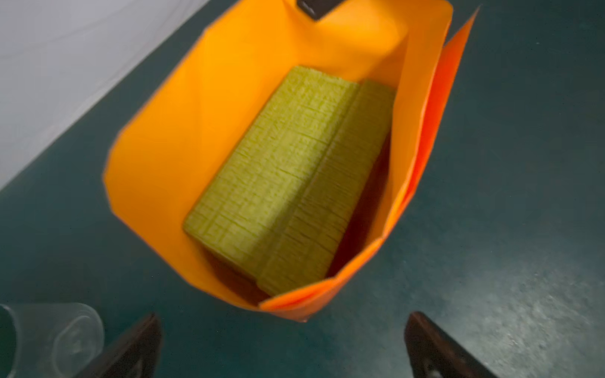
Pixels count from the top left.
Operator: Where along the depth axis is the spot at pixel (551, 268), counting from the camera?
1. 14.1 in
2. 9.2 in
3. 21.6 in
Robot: 2. 9.2 in
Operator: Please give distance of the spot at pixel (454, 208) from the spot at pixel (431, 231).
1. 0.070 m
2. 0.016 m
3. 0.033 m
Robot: 3. 0.033 m
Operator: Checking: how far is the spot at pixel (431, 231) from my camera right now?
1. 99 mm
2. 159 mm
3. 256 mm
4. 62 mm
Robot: 3. 256 mm
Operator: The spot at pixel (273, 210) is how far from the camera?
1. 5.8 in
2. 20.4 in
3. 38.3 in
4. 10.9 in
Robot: 1. 5.8 in
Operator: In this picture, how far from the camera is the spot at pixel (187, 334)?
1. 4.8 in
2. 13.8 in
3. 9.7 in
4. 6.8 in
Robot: 3. 9.7 in
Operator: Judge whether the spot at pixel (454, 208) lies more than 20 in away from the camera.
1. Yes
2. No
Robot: 2. No
